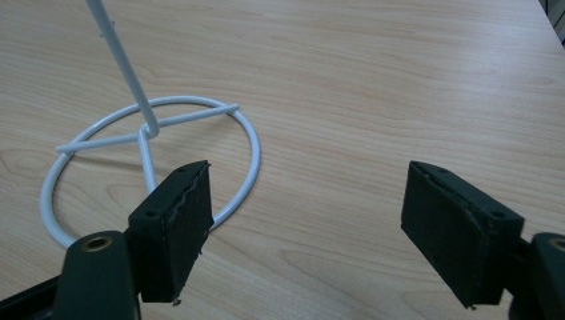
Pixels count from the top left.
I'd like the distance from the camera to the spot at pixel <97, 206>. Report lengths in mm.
About 170 mm.
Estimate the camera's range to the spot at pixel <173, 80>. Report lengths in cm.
About 25.9 cm.
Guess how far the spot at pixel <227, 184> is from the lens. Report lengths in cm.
About 17.7 cm.
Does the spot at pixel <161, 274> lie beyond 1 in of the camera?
Yep.
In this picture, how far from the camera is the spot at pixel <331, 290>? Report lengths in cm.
About 13.4 cm.
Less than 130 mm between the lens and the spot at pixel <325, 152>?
Nope.
